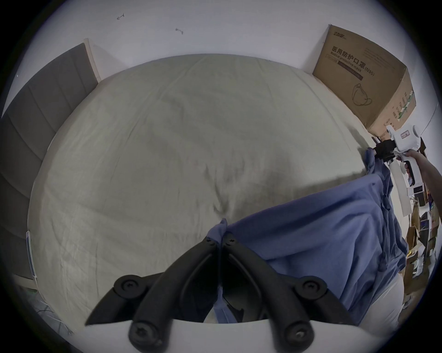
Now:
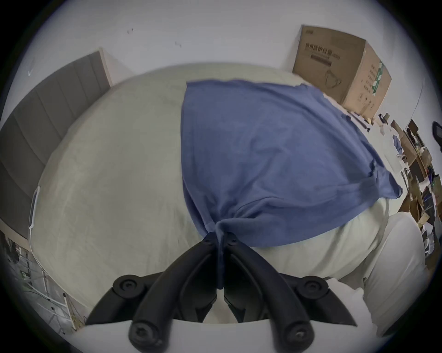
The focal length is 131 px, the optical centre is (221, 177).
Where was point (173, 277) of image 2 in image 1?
on the gripper
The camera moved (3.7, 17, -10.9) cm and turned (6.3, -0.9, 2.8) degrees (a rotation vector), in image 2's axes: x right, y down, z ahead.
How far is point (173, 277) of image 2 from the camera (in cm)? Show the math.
Same point in image 1: it moves with the camera, so can't triangulate
Depth ≈ 5.0 cm
